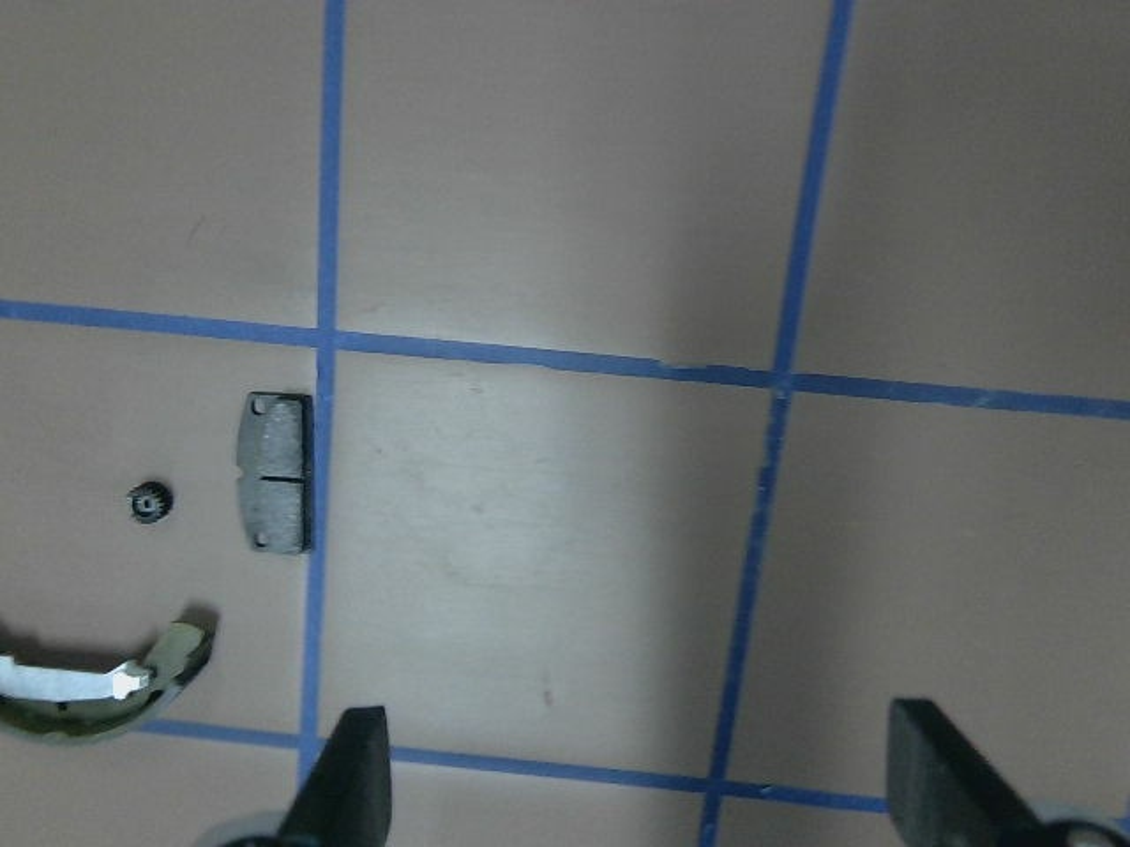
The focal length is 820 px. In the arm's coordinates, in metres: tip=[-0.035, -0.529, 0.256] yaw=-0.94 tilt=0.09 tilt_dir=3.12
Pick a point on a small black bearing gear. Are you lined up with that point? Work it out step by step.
Small black bearing gear: pixel (150, 502)
Going straight down, the gripper lands at: (624, 438)
Offset right in the picture ≈ -0.259 m
Offset up in the picture ≈ -0.030 m
Picture right, in the arm's axes = (cos(yaw), sin(yaw)) = (cos(-0.94), sin(-0.94)) = (0.590, -0.808)
Picture up, in the arm's axes = (-sin(yaw), cos(yaw)) = (0.808, 0.590)
Move = offset right * picture right + offset up * picture up = -0.259 * (0.590, -0.808) + (-0.030) * (0.808, 0.590) = (-0.177, 0.192) m
Target = tip + move = (-0.035, -0.529) + (-0.177, 0.192) = (-0.212, -0.337) m
Distance to move = sqrt((-0.177)^2 + 0.192^2) = 0.261 m
Lined up (within 0.02 m)? 0.261 >= 0.02, so no
